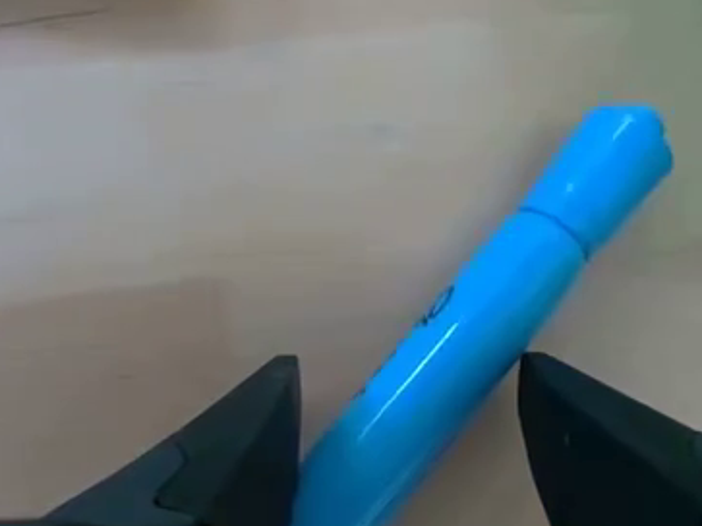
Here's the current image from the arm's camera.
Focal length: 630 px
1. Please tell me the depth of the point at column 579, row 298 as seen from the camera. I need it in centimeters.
12.4
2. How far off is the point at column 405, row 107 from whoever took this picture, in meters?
0.126
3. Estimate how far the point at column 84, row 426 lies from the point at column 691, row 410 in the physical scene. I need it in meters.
0.117
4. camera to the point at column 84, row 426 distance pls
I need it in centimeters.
11.7
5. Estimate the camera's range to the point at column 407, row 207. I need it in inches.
4.9
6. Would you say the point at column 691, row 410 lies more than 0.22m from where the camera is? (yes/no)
No
